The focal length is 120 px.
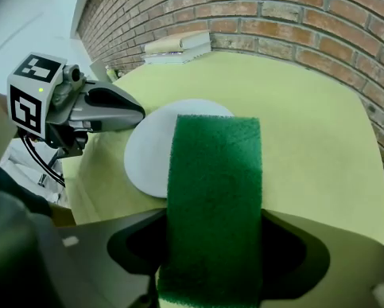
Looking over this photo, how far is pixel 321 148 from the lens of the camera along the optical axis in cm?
10.0

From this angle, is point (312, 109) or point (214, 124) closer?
point (214, 124)

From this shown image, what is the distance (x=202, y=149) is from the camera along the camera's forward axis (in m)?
0.092

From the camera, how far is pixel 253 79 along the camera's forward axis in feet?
0.699

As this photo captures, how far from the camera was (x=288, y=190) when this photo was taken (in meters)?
0.093

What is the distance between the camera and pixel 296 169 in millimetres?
100

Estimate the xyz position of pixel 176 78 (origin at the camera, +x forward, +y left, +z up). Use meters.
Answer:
(0.285, 0.045, 0.193)

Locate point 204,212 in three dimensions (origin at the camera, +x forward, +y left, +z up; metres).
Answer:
(0.078, -0.008, -0.040)

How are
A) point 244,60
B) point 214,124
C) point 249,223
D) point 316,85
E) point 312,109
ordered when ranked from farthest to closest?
1. point 244,60
2. point 316,85
3. point 312,109
4. point 214,124
5. point 249,223

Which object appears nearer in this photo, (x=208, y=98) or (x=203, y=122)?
(x=203, y=122)

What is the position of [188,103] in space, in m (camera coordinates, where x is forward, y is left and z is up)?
(0.190, 0.007, 0.083)

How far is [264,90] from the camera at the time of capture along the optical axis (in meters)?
0.185

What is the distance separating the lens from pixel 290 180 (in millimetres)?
97

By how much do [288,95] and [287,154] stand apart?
0.141 m

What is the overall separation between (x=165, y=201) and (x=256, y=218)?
0.294 ft

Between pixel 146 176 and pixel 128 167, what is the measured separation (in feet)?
0.104

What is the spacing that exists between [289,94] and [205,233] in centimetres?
25.8

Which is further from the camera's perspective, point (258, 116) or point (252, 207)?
point (258, 116)

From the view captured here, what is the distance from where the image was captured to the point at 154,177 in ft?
0.435

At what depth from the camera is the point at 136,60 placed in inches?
30.12

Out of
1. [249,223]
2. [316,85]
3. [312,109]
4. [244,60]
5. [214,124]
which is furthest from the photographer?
[244,60]

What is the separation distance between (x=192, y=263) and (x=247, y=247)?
4.1 cm

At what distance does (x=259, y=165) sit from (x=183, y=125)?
0.069 m
